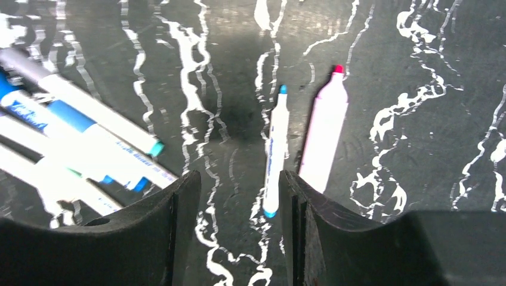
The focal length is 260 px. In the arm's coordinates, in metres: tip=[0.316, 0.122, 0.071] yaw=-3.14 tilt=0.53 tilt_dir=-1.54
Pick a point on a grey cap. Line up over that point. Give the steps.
Grey cap: pixel (30, 70)
Going straight down, the gripper lands at: (242, 140)
Gap right in the picture ≈ -0.148 m
Gap up in the picture ≈ 0.054 m
Picture right, in the arm's axes = (cos(yaw), sin(yaw)) = (cos(-3.14), sin(-3.14)) = (-1.000, -0.002)
Picture up, in the arm's axes = (-sin(yaw), cos(yaw)) = (0.002, -1.000)
Move = gap right * picture right + gap up * picture up = -0.148 * (-1.000, -0.002) + 0.054 * (0.002, -1.000) = (0.148, -0.054) m
Target = tip + move = (0.316, 0.122) + (0.148, -0.054) = (0.464, 0.068) m
Length of the move = sqrt(0.148^2 + (-0.054)^2) = 0.158 m
Lined up before moving (within 0.02 m)? 0.158 >= 0.02, so no
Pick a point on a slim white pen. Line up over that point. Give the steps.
Slim white pen: pixel (280, 114)
Going straight down, the gripper lands at: (242, 140)
Gap right in the picture ≈ 0.028 m
Gap up in the picture ≈ 0.023 m
Picture right, in the arm's axes = (cos(yaw), sin(yaw)) = (cos(-3.14), sin(-3.14)) = (-1.000, -0.002)
Picture up, in the arm's axes = (-sin(yaw), cos(yaw)) = (0.002, -1.000)
Move = gap right * picture right + gap up * picture up = 0.028 * (-1.000, -0.002) + 0.023 * (0.002, -1.000) = (-0.028, -0.023) m
Target = tip + move = (0.316, 0.122) + (-0.028, -0.023) = (0.288, 0.099) m
Length of the move = sqrt((-0.028)^2 + (-0.023)^2) = 0.036 m
Lined up before moving (within 0.02 m)? 0.036 >= 0.02, so no
